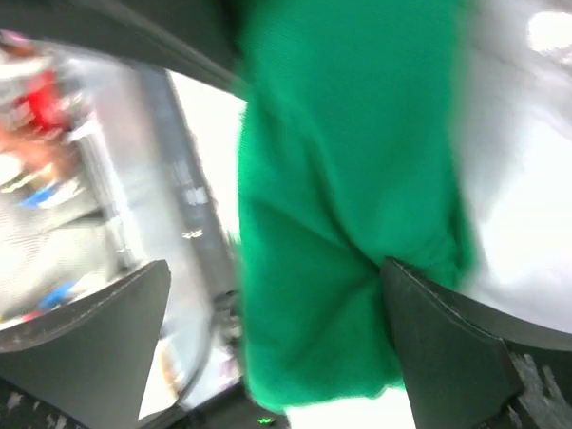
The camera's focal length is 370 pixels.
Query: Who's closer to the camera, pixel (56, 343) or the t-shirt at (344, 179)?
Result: It's pixel (56, 343).
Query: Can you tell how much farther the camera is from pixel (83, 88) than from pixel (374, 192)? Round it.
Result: 24 inches, approximately.
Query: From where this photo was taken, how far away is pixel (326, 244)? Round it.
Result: Approximately 5 inches.
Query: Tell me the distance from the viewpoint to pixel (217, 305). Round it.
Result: Maybe 16 inches.
